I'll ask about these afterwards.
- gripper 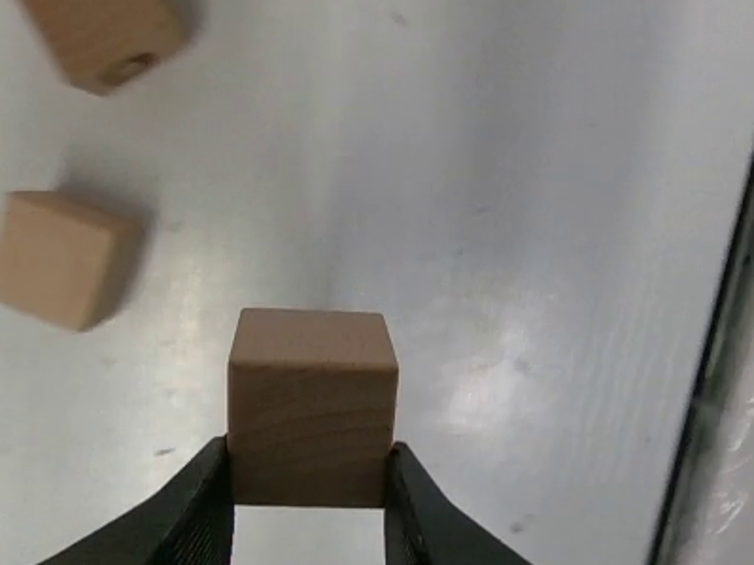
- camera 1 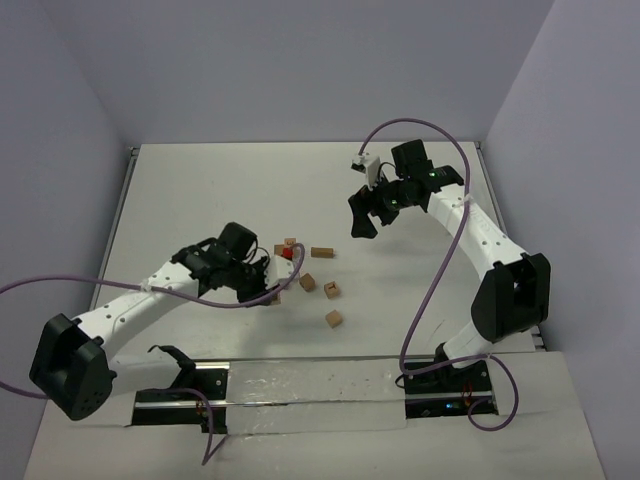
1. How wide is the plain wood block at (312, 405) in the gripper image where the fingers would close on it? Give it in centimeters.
Around 3.0 cm
